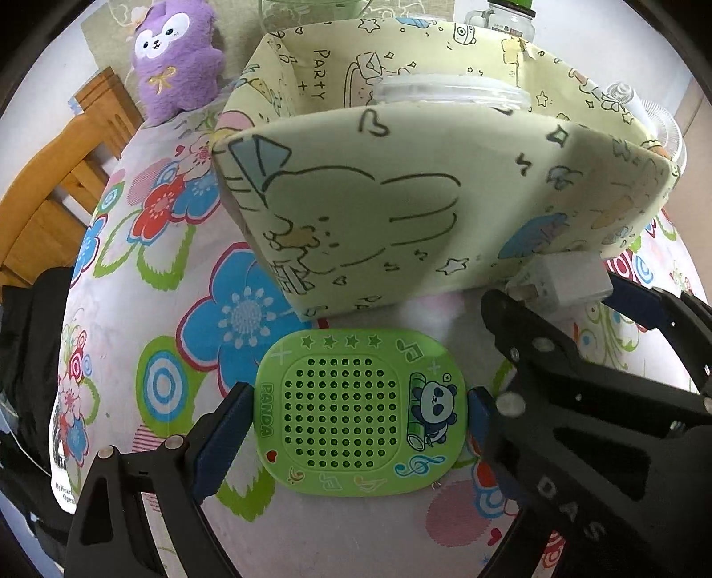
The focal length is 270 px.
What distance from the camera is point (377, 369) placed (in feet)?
0.357

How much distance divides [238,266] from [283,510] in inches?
5.07

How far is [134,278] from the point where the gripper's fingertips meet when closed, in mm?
170

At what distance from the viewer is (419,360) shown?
0.110 metres

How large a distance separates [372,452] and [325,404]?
27 mm

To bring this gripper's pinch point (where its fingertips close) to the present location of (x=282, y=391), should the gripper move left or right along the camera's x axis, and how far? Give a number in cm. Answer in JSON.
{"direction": "left", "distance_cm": 3.1}

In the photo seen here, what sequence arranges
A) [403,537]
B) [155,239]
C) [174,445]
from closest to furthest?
1. [174,445]
2. [403,537]
3. [155,239]

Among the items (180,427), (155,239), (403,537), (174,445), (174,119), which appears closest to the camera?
(174,445)

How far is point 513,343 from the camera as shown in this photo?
7.5 centimetres

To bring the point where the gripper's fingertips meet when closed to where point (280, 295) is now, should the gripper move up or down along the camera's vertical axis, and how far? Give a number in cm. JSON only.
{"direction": "up", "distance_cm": 4.3}

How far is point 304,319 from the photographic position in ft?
0.398

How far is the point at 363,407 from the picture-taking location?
10.3 cm

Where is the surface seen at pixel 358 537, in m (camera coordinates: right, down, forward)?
(0.000, 0.102, 0.092)

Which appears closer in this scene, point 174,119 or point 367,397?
point 367,397

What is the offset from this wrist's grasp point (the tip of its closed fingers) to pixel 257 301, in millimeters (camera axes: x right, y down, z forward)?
(-51, -39, 3)

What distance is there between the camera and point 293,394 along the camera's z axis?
0.105m

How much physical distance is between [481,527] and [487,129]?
0.150m

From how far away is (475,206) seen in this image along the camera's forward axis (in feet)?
0.207

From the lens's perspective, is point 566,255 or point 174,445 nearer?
point 174,445

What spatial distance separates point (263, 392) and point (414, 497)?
0.264 ft

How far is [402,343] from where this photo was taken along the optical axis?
0.367 feet

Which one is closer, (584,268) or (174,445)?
(174,445)

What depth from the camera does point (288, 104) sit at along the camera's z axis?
8.7 centimetres

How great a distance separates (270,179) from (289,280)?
4.2 centimetres

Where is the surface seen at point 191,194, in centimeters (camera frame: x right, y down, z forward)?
(-13.0, -9.1, 17.0)

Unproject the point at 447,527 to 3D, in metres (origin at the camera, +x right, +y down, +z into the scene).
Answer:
(0.041, 0.099, 0.090)
